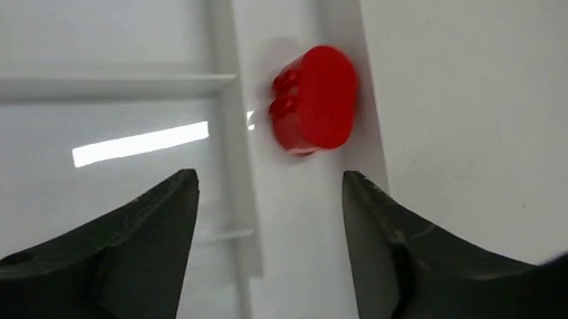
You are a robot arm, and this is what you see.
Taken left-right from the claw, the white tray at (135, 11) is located 8.2 centimetres left.
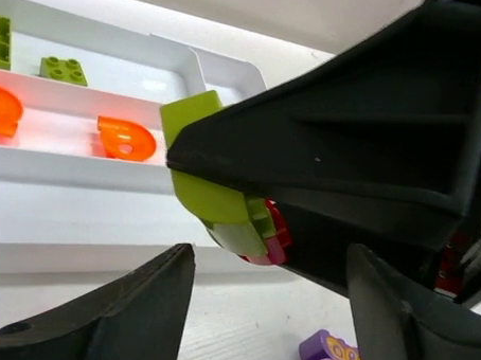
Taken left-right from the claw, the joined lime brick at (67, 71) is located 19.3 centimetres left.
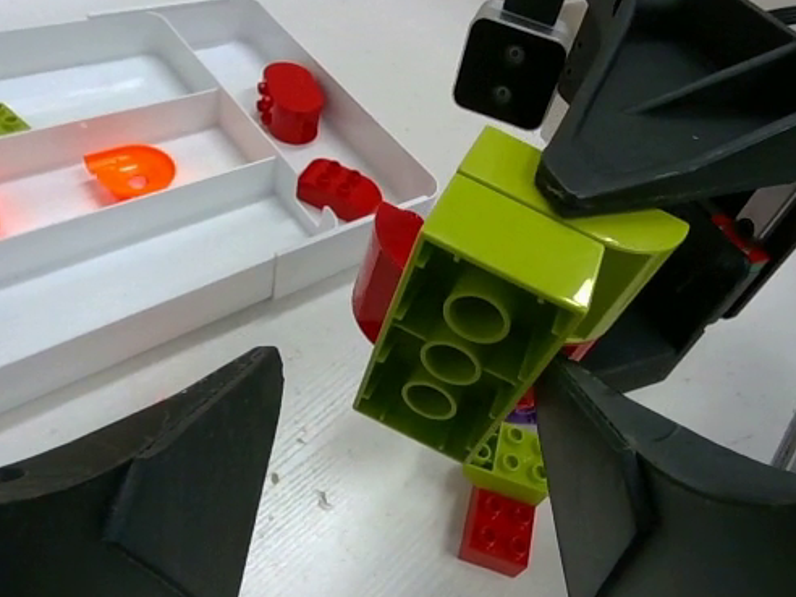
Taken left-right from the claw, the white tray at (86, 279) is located 19.9 centimetres left.
